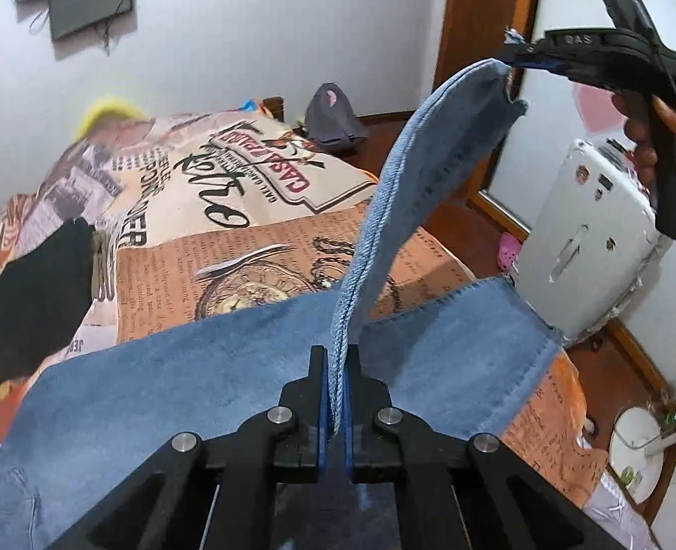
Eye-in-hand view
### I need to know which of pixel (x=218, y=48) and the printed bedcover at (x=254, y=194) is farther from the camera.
pixel (x=218, y=48)

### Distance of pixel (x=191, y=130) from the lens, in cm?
57.9

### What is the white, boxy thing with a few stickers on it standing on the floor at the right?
It looks like a hard-shell suitcase.

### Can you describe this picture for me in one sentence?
A black gripper and a second handheld gripper hold up part of a pair of blue jeans laid on a bed with a printed cover, in a room with a white suitcase and a wooden-framed doorway.

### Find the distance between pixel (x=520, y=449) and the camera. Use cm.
19.7

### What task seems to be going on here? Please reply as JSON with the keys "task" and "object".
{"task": "handling a garment with two grippers, probably to fold or straighten it", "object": "blue jeans"}

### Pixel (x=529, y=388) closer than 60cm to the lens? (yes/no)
Yes

